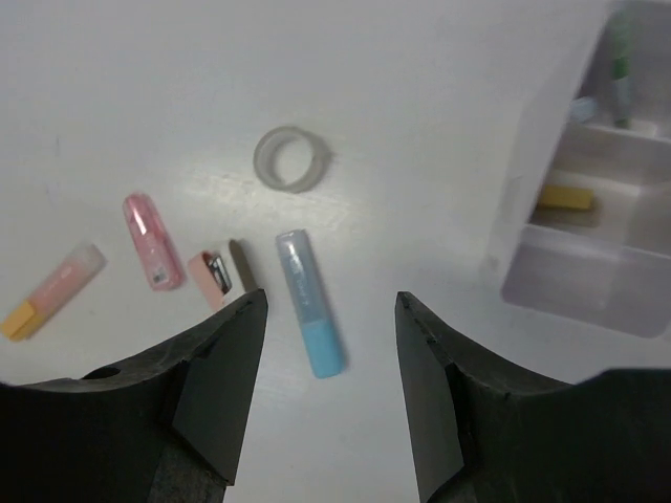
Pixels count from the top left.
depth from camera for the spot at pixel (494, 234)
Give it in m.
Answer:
Maybe 0.293 meters.
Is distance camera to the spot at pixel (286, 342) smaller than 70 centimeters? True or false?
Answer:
true
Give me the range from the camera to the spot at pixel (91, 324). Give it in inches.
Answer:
The depth is 14.5 inches.
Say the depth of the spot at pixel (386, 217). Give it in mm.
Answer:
The spot at pixel (386, 217) sits about 320 millimeters away.
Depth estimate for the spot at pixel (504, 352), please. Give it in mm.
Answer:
Roughly 311 millimeters.
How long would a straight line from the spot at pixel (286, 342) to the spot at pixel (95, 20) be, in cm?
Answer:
The distance is about 32.0 centimeters.
